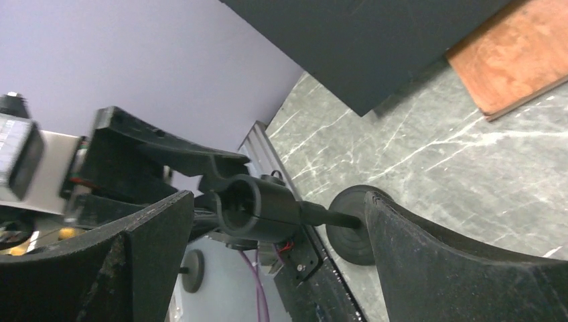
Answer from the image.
The approach depth from the fingertips to the wooden board at pixel (x=508, y=60) is about 20.6 cm.
The lateral shift required before the jaws line up with the wooden board at pixel (x=508, y=60) is 24.5 cm to the right.
